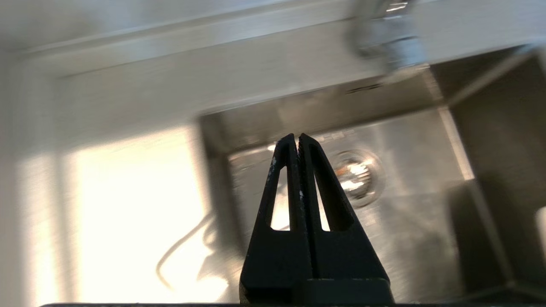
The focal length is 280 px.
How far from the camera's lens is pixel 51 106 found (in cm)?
37.7

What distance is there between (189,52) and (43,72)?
193 millimetres

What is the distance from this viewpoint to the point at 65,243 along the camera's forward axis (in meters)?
0.330

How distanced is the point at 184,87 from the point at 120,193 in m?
0.165

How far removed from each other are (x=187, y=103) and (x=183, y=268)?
214mm

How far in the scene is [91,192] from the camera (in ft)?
1.146

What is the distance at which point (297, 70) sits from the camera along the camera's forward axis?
396 mm

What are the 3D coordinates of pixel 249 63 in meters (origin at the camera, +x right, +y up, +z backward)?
(-0.030, 0.138, -0.395)

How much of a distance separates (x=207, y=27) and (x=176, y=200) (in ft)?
0.759

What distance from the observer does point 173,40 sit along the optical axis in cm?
37.6

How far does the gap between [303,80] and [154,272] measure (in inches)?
12.37

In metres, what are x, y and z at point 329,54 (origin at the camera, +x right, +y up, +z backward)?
(0.085, 0.153, -0.401)

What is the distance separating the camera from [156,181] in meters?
0.355

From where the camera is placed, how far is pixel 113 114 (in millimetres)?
375

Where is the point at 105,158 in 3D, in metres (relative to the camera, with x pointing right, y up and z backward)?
(-0.215, 0.002, -0.360)

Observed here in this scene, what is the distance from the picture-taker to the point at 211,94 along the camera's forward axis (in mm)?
386

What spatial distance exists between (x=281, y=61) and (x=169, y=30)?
0.155 m

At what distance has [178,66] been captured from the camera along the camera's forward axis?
39.2cm
